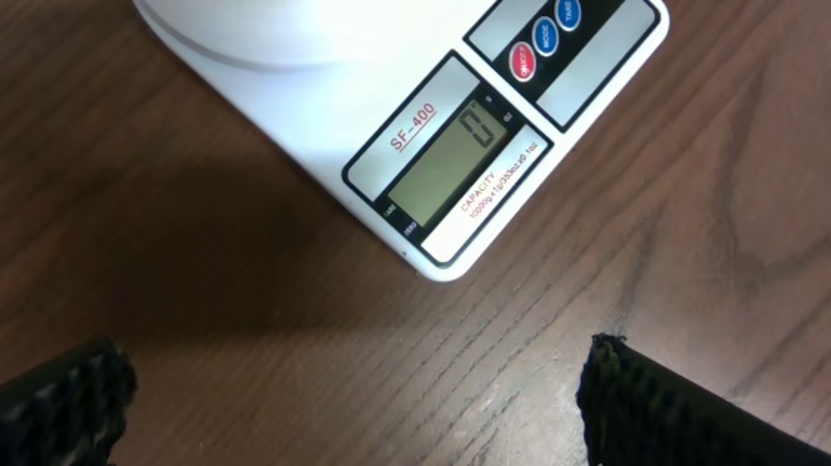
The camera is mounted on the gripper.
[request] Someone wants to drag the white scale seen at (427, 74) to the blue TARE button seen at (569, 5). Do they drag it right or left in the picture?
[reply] Right
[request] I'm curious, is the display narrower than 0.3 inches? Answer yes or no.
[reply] No
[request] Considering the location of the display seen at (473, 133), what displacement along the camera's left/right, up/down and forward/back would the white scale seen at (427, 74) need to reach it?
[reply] Right: 0.7 inches; down: 0.9 inches; forward: 0.0 inches
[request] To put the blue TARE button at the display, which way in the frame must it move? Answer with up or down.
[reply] Down
